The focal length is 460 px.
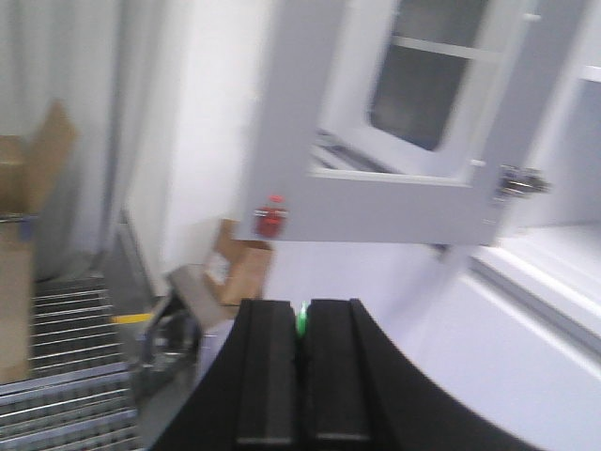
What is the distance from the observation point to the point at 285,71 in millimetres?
527

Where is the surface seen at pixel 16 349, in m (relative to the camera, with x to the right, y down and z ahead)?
(-0.702, 0.346, 1.154)

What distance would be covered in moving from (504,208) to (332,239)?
0.292m

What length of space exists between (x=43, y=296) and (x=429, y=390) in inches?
66.78

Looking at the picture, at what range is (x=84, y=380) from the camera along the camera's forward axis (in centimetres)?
125.4

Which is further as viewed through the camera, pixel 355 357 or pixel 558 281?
pixel 558 281

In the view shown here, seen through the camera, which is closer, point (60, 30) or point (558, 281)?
point (558, 281)

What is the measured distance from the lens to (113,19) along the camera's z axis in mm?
1423

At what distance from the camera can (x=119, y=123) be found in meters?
1.551

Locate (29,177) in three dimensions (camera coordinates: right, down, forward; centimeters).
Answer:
(-69.2, -8.4, 119.4)

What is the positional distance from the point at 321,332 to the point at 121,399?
133.5cm

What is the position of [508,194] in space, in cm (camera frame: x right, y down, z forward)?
(31.5, -2.4, 70.8)

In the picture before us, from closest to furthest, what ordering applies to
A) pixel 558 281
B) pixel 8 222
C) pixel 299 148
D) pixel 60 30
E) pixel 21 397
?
pixel 299 148
pixel 558 281
pixel 8 222
pixel 21 397
pixel 60 30

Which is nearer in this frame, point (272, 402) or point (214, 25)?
point (272, 402)

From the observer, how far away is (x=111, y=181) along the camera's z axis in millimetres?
1620

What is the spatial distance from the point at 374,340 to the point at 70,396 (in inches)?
53.42

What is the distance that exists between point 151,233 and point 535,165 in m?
1.459

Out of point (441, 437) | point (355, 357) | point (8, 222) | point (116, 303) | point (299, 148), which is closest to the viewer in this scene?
point (441, 437)

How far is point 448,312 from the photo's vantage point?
793mm

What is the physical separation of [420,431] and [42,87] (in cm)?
168.0

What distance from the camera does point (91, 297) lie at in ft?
5.099

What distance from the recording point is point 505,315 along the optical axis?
697 mm

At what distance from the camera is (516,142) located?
2.228 feet
